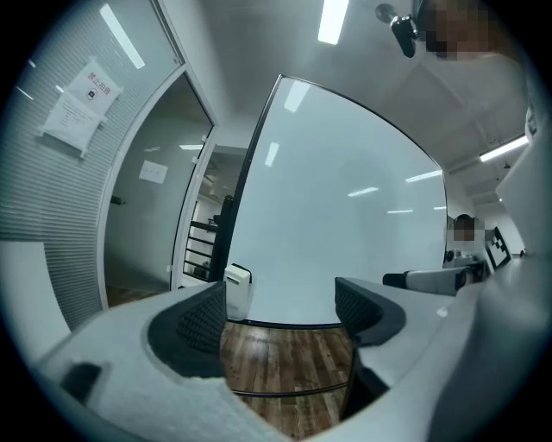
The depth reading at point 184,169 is 127.8cm.
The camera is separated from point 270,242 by 32.3cm.
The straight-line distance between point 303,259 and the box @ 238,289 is 17.6cm.
